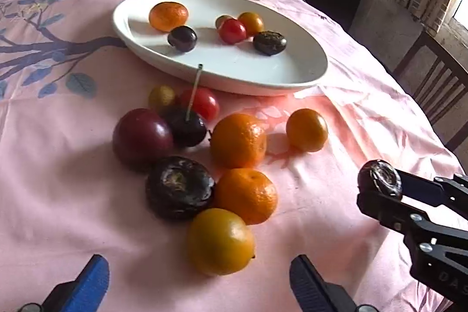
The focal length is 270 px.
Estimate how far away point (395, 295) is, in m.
0.144
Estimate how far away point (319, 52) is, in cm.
27.9
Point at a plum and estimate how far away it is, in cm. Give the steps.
Position in the image: (141, 137)
Edges: (116, 152), (165, 123)
Size in the image = √((165 − 116)² + (152 − 123)²) = 57 px
Actual size ≈ 3.6 cm
Depth = focal length × actual size ÷ size in the image = 270 × 3.6 ÷ 57 = 17.1 cm
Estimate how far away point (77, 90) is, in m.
0.211
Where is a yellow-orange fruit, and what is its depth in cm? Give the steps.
Position in the image: (220, 241)
Edges: (186, 243), (254, 240)
Size in the image = √((254 − 186)² + (243 − 240)²) = 68 px
Actual size ≈ 3.5 cm
Depth = focal length × actual size ÷ size in the image = 270 × 3.5 ÷ 68 = 13.9 cm
